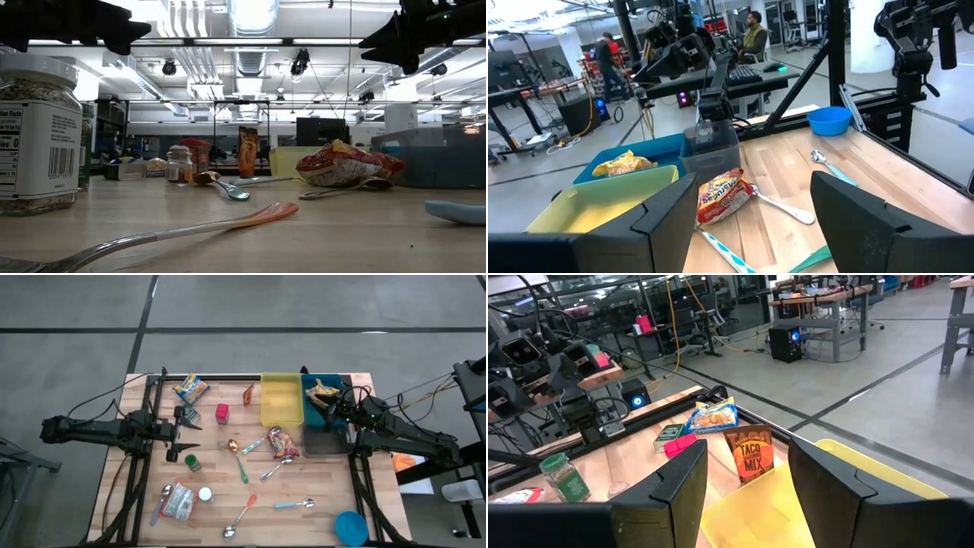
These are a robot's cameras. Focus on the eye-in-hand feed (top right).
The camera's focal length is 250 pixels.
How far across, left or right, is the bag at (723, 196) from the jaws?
Seen from the wrist camera, the bag at (723, 196) is offset from the fingertips by 0.029 m left.
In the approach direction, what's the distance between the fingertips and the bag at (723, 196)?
Projected onto the approach axis, the distance from the fingertips to the bag at (723, 196) comes to 0.269 m.
